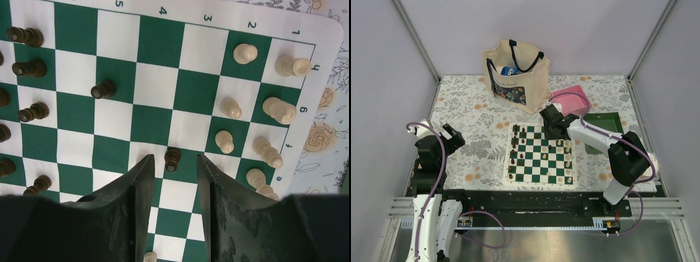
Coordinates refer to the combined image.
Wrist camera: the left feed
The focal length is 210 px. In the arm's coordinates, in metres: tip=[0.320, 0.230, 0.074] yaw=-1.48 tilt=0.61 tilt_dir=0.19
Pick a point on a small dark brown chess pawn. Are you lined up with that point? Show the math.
Small dark brown chess pawn: pixel (173, 158)
Going straight down, the gripper lands at: (179, 136)
Offset right in the picture ≈ -0.004 m
Offset up in the picture ≈ -0.016 m
Picture right, in the arm's axes = (cos(yaw), sin(yaw)) = (cos(-1.48), sin(-1.48)) = (0.091, -0.996)
Picture up, in the arm's axes = (-sin(yaw), cos(yaw)) = (0.996, 0.091)
Move = offset right × picture right + offset up × picture up = -0.004 × (0.091, -0.996) + (-0.016) × (0.996, 0.091) = (-0.016, 0.003) m
Target = tip + move = (0.320, 0.230) + (-0.016, 0.003) = (0.304, 0.233) m
Distance to move = √((-0.016)² + 0.003²) = 0.016 m
Lined up (within 0.02 m)? 0.016 < 0.02, so yes
